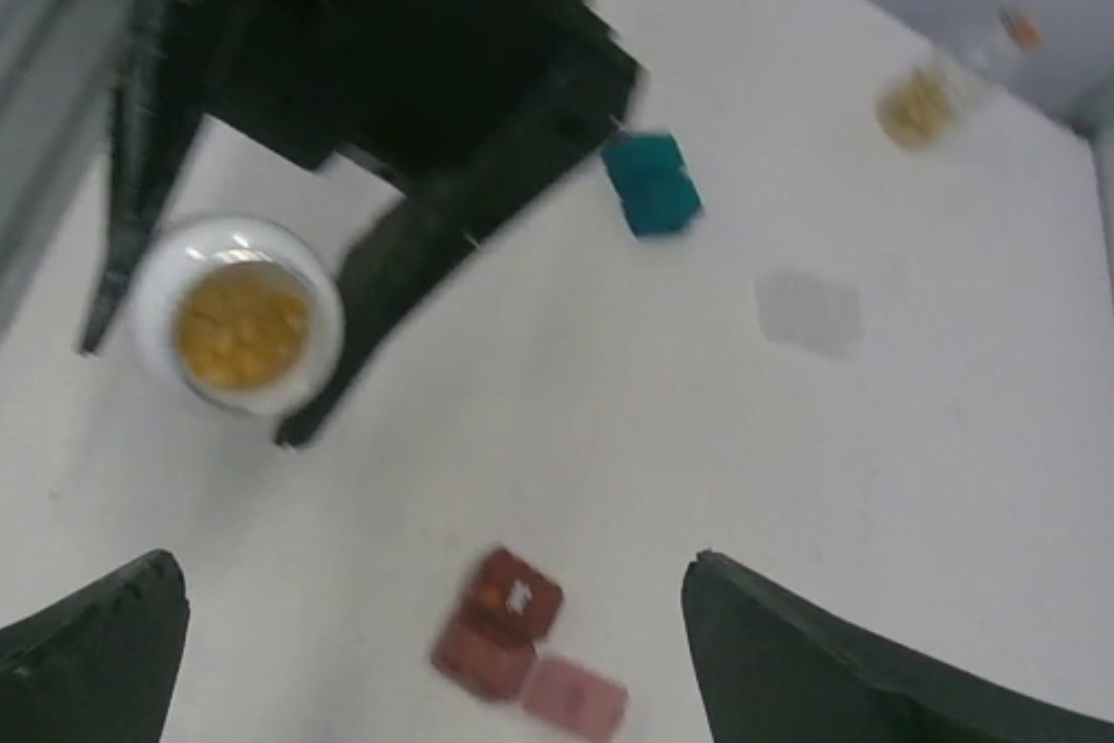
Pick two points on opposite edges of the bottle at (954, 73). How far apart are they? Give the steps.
True span ≈ 5.0 cm
Endpoints: (934, 49), (980, 102)
Apparent span = √((980 - 934)² + (102 - 49)²) = 70 px
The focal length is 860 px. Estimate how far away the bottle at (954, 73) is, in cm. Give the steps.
Distance = focal length × true span / apparent span = 860 × 5.0 / 70 = 61.4 cm
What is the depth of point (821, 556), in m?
0.47
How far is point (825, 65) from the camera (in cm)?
62.2
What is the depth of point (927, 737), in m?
0.08
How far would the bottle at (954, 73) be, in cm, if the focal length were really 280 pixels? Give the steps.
Distance = focal length × true span / apparent span = 280 × 5.0 / 70 = 20.0 cm
